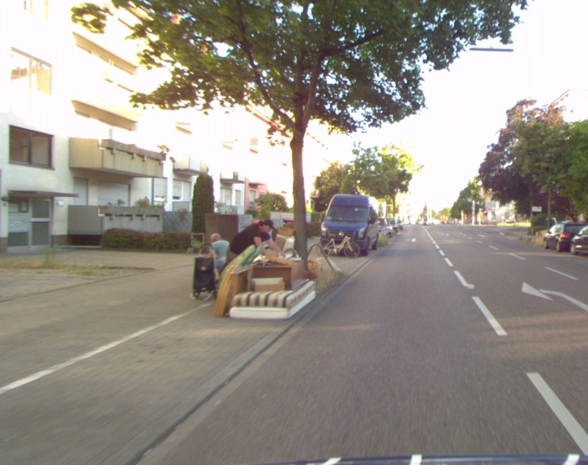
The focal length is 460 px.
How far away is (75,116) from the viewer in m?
22.4

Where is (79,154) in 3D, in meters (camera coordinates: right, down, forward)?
(-8.12, -3.22, 21.79)

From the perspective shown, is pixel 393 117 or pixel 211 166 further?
pixel 211 166

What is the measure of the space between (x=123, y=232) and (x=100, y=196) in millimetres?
4305

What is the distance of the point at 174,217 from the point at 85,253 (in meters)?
7.23

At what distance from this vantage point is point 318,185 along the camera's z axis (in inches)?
2634

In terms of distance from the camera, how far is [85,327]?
309 inches

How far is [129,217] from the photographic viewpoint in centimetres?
2335

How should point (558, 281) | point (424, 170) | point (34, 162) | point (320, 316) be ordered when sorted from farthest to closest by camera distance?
point (424, 170) → point (34, 162) → point (558, 281) → point (320, 316)

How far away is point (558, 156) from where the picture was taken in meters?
23.9

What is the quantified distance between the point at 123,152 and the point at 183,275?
10616mm

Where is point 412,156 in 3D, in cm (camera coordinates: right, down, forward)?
(1423, -891, 5279)

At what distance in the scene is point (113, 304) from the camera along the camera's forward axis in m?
9.57

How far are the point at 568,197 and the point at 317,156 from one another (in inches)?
1535

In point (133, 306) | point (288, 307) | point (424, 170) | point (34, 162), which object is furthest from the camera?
point (424, 170)

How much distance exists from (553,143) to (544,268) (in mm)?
13693

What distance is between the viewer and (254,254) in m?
9.43

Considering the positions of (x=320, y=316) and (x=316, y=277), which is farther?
(x=316, y=277)

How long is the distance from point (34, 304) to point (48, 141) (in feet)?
43.8

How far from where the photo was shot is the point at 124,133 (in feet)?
83.8

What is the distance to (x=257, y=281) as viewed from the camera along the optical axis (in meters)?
8.50

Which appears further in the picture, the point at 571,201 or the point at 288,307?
the point at 571,201

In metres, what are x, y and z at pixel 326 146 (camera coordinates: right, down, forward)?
(5.81, -13.52, 73.36)
